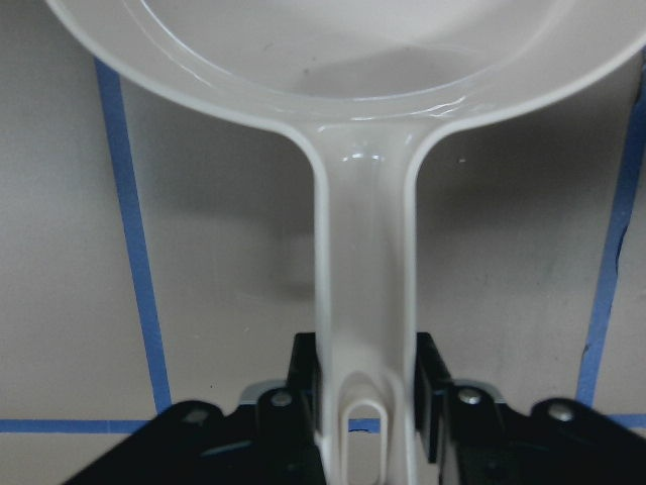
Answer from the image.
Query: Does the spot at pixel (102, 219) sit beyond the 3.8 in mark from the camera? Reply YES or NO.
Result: YES.
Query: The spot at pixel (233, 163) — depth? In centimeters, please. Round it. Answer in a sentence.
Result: The spot at pixel (233, 163) has a depth from the camera of 22 cm.
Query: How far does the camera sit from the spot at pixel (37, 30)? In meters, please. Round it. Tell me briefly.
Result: The spot at pixel (37, 30) sits 0.20 m from the camera.
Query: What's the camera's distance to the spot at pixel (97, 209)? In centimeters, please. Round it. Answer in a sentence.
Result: The range from the camera to the spot at pixel (97, 209) is 23 cm.
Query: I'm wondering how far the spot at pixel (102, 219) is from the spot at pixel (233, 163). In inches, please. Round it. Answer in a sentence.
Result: The Euclidean distance from the spot at pixel (233, 163) to the spot at pixel (102, 219) measures 3 in.
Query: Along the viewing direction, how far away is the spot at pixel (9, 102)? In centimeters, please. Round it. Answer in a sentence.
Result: The spot at pixel (9, 102) is at a depth of 21 cm.
